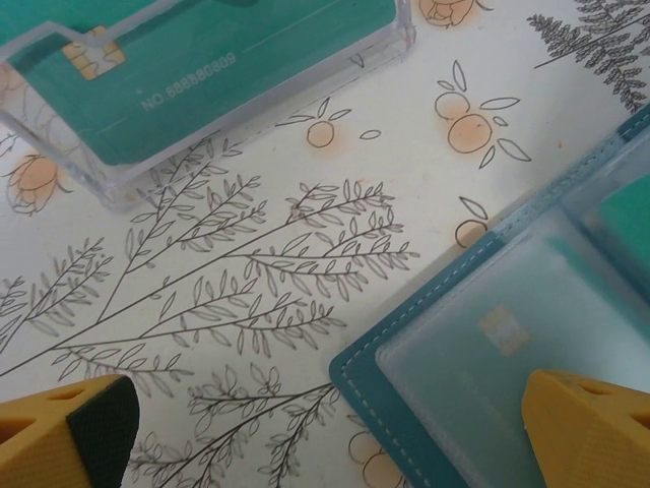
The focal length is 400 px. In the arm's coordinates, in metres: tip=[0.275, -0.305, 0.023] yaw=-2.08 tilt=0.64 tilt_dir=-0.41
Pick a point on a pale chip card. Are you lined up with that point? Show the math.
Pale chip card: at (503, 330)
Where the gripper would land if lowered vertically: (332, 384)
Gap right in the image ~ 0.043 m
Gap up in the image ~ 0.014 m
Image right, in the arm's axes = (cos(yaw), sin(yaw)) = (cos(-2.08), sin(-2.08)) = (-0.487, -0.873)
Image up, in the arm's axes = (-sin(yaw), cos(yaw)) = (0.873, -0.487)
Move = gap right * image right + gap up * image up = 0.043 * (-0.487, -0.873) + 0.014 * (0.873, -0.487) = (-0.009, -0.044) m
Target = tip + move = (0.275, -0.305) + (-0.009, -0.044) = (0.266, -0.349) m
Length of the move = sqrt((-0.009)**2 + (-0.044)**2) = 0.045 m
Lined up (within 0.02 m)? 0.045 >= 0.02, so no
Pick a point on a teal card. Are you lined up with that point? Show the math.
Teal card: at (234, 61)
Where the gripper would land if lowered vertically: (332, 384)
Gap right in the image ~ -0.023 m
Gap up in the image ~ 0.083 m
Image right, in the arm's axes = (cos(yaw), sin(yaw)) = (cos(-2.08), sin(-2.08)) = (-0.487, -0.873)
Image up, in the arm's axes = (-sin(yaw), cos(yaw)) = (0.873, -0.487)
Move = gap right * image right + gap up * image up = -0.023 * (-0.487, -0.873) + 0.083 * (0.873, -0.487) = (0.084, -0.020) m
Target = tip + move = (0.275, -0.305) + (0.084, -0.020) = (0.359, -0.325) m
Length of the move = sqrt(0.084**2 + (-0.020)**2) = 0.086 m
Lined up (within 0.02 m)? 0.086 >= 0.02, so no
